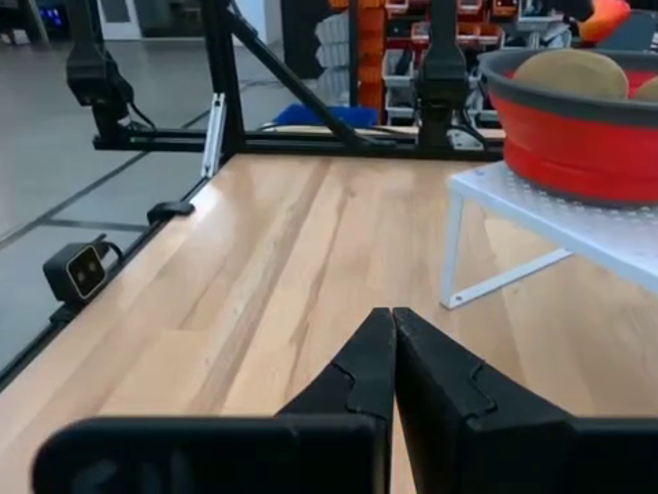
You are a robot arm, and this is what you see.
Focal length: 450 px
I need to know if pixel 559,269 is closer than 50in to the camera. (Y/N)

Y

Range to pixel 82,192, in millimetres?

The camera is 2862mm from pixel 82,192.

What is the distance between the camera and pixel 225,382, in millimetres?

Pixel 225,382 sits about 364mm away.

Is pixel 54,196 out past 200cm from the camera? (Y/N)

Y

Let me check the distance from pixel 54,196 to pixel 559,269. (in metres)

They're about 3.071m apart.

